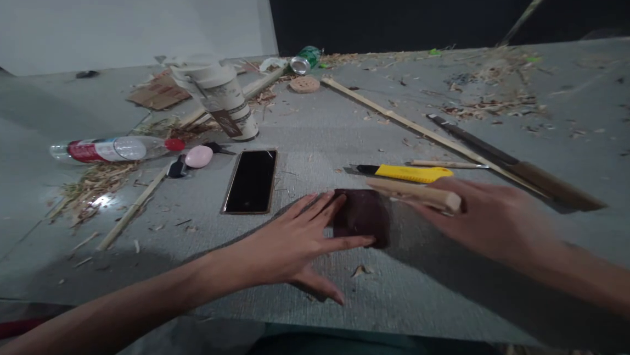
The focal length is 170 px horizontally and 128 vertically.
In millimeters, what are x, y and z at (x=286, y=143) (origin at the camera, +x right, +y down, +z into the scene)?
(-63, -97, 367)

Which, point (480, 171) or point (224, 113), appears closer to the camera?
point (224, 113)

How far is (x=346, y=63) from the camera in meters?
0.56

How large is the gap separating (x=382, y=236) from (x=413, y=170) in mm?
150

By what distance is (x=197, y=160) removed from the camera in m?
0.33

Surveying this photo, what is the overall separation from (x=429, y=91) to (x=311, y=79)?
32.1 centimetres

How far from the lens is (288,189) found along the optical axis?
1.006 feet

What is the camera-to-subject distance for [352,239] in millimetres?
246

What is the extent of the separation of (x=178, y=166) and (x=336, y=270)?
36.5 cm

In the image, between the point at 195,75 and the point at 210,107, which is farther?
the point at 210,107

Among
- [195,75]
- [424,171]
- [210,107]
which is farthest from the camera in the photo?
[424,171]

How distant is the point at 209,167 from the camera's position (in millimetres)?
340

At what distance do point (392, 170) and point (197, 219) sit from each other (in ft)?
1.13

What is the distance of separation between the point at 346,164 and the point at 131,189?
0.42m

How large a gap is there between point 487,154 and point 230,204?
0.48 m

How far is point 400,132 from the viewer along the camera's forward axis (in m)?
0.37

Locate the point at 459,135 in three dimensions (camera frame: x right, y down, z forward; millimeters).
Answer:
(294, -114, 364)

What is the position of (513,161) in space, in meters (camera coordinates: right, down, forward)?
(0.340, -0.036, 0.313)

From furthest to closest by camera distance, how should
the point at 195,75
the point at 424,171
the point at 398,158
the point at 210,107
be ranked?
1. the point at 398,158
2. the point at 424,171
3. the point at 210,107
4. the point at 195,75

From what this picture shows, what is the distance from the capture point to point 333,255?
0.812 ft

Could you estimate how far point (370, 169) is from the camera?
0.31 m

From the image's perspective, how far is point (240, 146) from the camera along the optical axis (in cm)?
36.9

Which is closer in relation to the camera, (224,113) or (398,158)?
(224,113)
